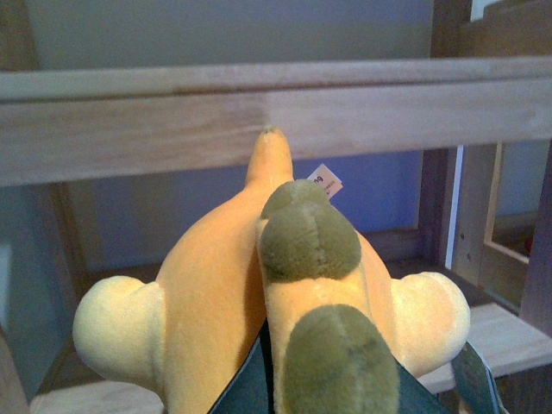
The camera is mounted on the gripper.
In this image, the depth of the plush toy at (216, 294) is roughly 12.0 cm.
In this image, the depth of the wooden shelf rail at (276, 116) is roughly 26.3 cm.
In this image, the depth of the spot at pixel (233, 389) is roughly 6.1 cm.
